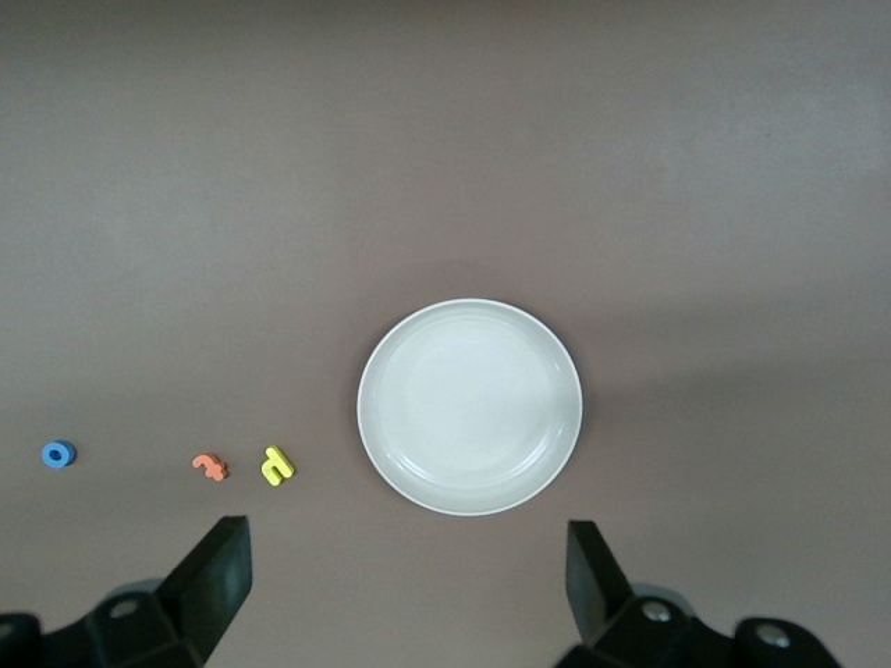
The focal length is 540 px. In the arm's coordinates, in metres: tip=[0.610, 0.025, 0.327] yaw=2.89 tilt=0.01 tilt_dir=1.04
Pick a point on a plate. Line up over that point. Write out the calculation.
Plate: at (468, 407)
Going straight down, the gripper lands at: (434, 357)
Offset right in the picture ≈ 0.031 m
Offset up in the picture ≈ -0.047 m
Picture right, in the arm's axes = (cos(yaw), sin(yaw)) = (cos(2.89), sin(2.89)) = (-0.969, 0.249)
Picture up, in the arm's axes = (-sin(yaw), cos(yaw)) = (-0.249, -0.969)
Move = offset right × picture right + offset up × picture up = 0.031 × (-0.969, 0.249) + (-0.047) × (-0.249, -0.969) = (-0.018, 0.053) m
Goal = tip + move = (0.610, 0.025) + (-0.018, 0.053) = (0.592, 0.078) m
Distance to move = √((-0.018)² + 0.053²) = 0.056 m
Lined up to begin with (within 0.02 m)? 0.056 ≥ 0.02, so no
